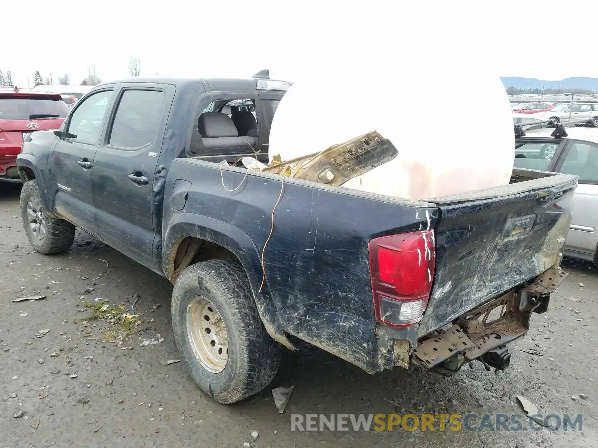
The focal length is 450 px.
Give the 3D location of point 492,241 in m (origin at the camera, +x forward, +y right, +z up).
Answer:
(2.18, 0.95, -0.09)

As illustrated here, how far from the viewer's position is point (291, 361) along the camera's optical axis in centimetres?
322

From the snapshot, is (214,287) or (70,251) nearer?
(214,287)

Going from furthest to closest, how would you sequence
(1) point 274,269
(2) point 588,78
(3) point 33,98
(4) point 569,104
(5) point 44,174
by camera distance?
(2) point 588,78
(4) point 569,104
(3) point 33,98
(5) point 44,174
(1) point 274,269

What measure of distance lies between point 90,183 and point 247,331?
2165 mm

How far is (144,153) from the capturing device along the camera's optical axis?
3.16 metres

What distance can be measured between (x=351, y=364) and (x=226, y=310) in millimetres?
1219

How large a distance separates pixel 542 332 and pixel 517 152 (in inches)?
102

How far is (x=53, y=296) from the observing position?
4.09 metres

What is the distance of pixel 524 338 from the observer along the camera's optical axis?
12.2 ft

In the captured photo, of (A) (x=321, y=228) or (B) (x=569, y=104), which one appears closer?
(A) (x=321, y=228)

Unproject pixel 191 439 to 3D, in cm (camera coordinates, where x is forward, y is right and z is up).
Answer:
(247, -59, -119)

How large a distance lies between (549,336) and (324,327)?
2.59 meters

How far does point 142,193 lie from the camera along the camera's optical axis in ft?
10.3

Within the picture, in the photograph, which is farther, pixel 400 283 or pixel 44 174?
pixel 44 174

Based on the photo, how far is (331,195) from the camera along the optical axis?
202 centimetres

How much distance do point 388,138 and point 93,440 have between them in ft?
7.44

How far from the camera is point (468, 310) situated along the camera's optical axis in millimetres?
2248

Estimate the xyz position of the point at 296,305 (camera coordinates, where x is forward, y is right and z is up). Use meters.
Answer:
(2.20, -0.01, -0.40)

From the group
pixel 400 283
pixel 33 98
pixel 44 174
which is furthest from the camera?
pixel 33 98

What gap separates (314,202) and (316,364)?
1581 mm

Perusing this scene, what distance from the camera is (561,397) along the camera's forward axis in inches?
116

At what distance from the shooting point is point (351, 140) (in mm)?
2240
